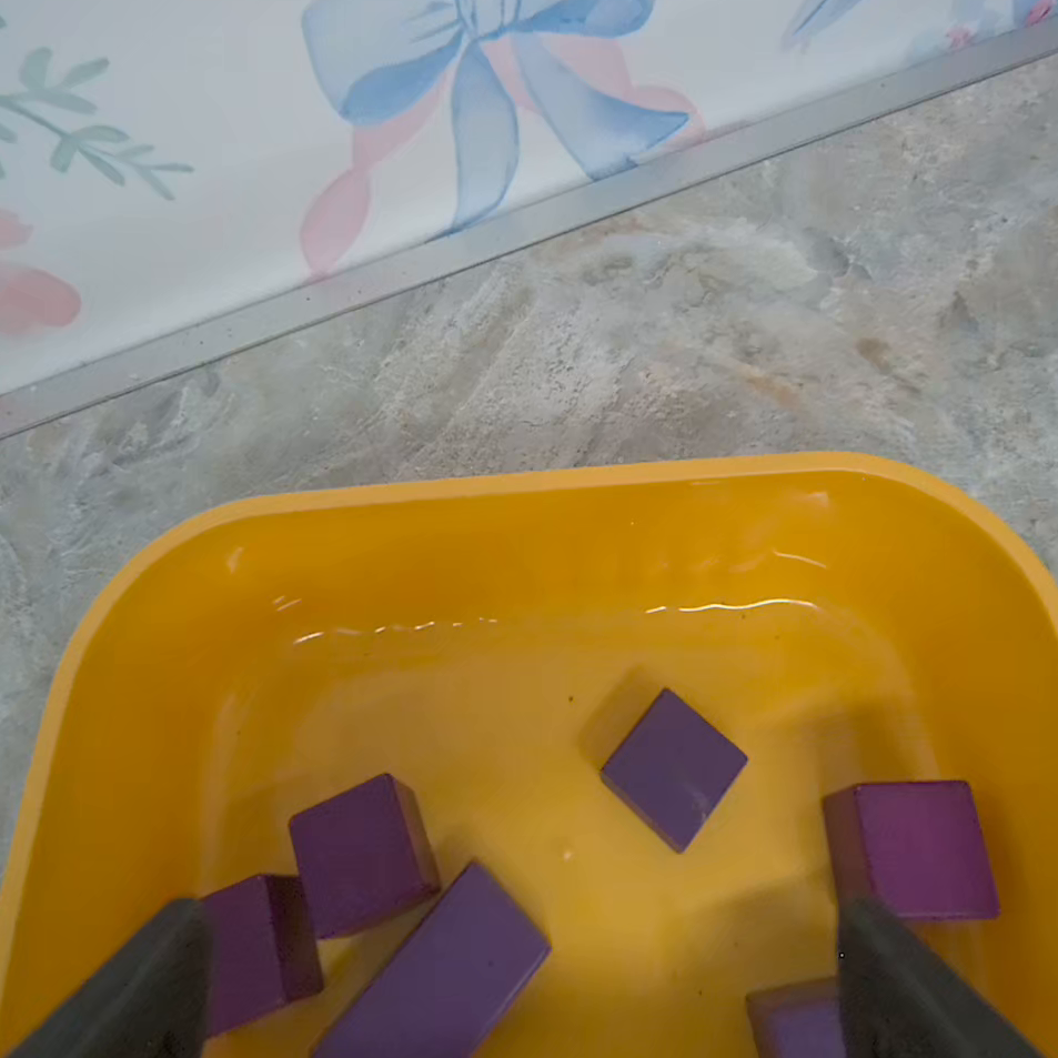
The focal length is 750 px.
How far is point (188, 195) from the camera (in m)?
0.293
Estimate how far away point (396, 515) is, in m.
0.201
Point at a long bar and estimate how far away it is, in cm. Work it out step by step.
Position in the image: (429, 1000)
Opposite edges: (381, 970), (477, 1050)
Size in pixels = √((477 - 381)² + (1050 - 970)²) = 125 px
Actual size ≈ 2.9 cm
Distance from the camera = focal length · actual size / size in pixels = 750 · 2.9 / 125 = 17.4 cm
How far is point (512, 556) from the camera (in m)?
0.218
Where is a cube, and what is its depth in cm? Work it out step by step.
Position in the image: (675, 768)
Opposite edges: (638, 817), (709, 724)
Size in pixels = √((709 - 638)² + (817 - 724)²) = 117 px
Actual size ≈ 3.1 cm
Distance from the camera = focal length · actual size / size in pixels = 750 · 3.1 / 117 = 19.9 cm
